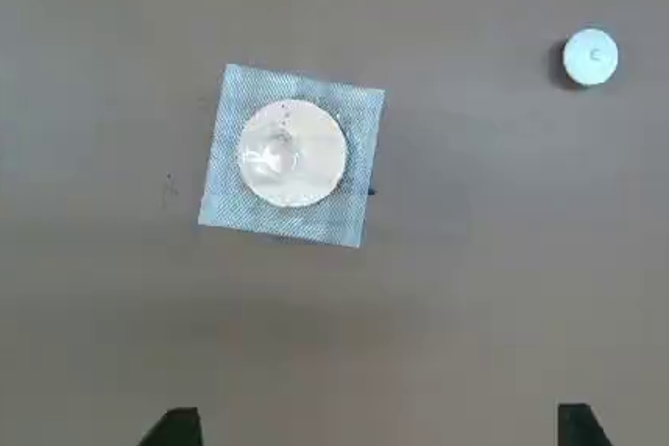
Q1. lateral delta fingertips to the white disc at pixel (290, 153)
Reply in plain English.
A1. Around 0.090 m to the left.

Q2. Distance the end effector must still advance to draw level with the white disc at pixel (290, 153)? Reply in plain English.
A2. 0.314 m along the approach axis.

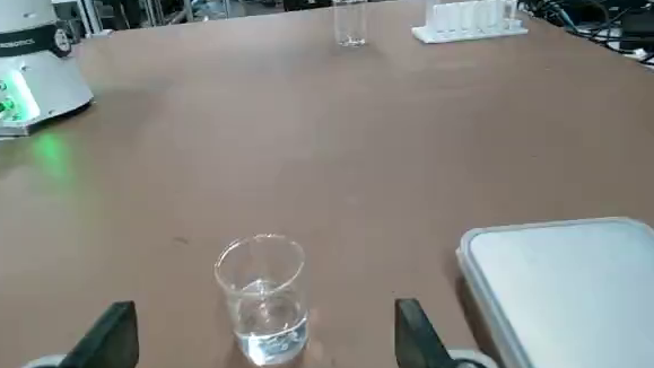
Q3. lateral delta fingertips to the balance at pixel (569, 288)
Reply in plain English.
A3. Around 0.190 m to the right.

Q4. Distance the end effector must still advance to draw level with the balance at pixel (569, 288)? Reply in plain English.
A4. 0.126 m along the approach axis.

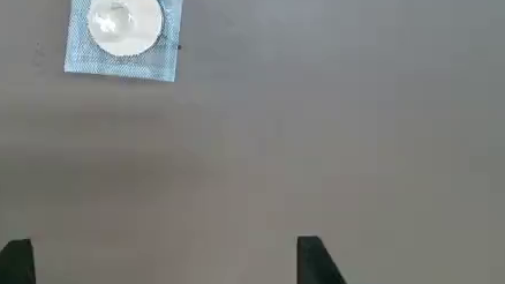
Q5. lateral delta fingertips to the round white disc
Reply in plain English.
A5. Around 0.069 m to the left.

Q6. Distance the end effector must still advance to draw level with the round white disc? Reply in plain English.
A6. 0.358 m along the approach axis.

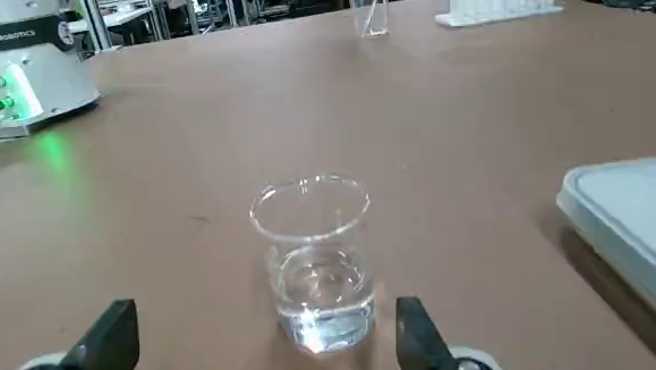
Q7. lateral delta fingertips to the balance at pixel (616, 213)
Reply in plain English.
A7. Around 0.175 m to the right.

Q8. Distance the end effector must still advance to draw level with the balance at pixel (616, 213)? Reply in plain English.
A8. 0.072 m along the approach axis.

